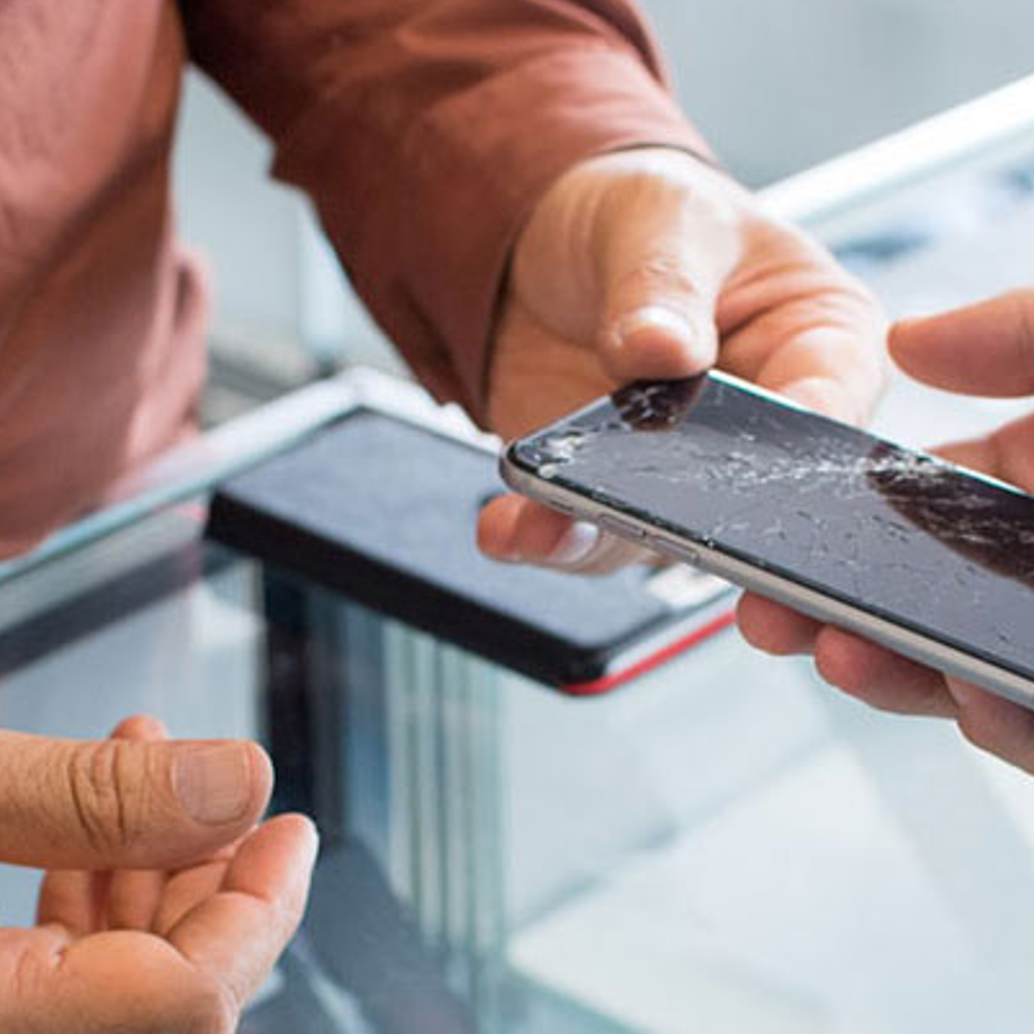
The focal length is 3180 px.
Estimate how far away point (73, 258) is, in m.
0.838
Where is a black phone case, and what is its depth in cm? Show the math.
Position in the image: (430, 559)
Endpoints: (245, 471), (682, 646)
Size in pixels = √((682 − 245)² + (646 − 471)²) = 471 px
Actual size ≈ 11.5 cm
Distance from the camera = focal length × actual size / size in pixels = 3180 × 11.5 / 471 = 77.6 cm
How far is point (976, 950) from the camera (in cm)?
68.0
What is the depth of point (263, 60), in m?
0.869
